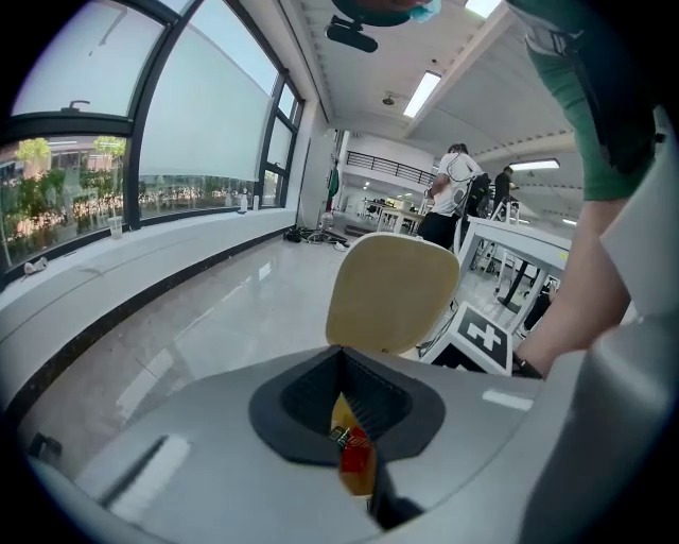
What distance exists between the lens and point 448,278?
0.201 m

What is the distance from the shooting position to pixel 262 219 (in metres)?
1.881

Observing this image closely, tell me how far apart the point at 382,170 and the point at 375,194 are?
0.735 metres

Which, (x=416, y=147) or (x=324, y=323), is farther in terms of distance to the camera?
(x=416, y=147)

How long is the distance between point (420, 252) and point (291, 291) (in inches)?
42.69

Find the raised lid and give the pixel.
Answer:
(393,292)

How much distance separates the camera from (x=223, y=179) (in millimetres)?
1388

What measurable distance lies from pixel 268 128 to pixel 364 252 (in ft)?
8.538

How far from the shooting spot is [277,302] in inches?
39.68

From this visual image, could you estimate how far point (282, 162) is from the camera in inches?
96.22

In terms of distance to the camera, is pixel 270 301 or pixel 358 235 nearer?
pixel 270 301

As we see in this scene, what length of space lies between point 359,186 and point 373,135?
1467 mm

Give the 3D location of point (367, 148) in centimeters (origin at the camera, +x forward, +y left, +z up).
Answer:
(390.1, -84.3, 344.8)

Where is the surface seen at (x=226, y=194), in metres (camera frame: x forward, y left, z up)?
(1.528, 1.278, 0.851)

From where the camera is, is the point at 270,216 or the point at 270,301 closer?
the point at 270,301

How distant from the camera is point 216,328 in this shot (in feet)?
2.252

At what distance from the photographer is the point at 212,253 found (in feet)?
3.818

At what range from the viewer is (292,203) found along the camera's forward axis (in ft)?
9.556
